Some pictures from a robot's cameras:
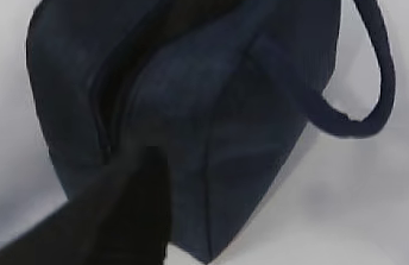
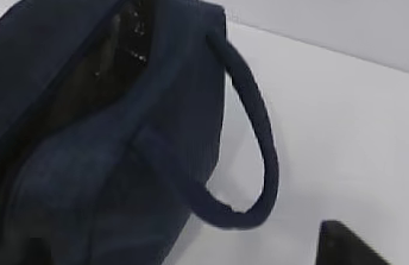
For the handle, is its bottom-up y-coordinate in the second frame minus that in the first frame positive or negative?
negative
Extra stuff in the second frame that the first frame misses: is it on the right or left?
right
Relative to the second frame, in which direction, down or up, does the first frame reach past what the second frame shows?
down
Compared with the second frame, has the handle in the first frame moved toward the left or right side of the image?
right
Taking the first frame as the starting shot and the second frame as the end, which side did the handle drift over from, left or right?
right
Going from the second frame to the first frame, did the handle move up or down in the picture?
up
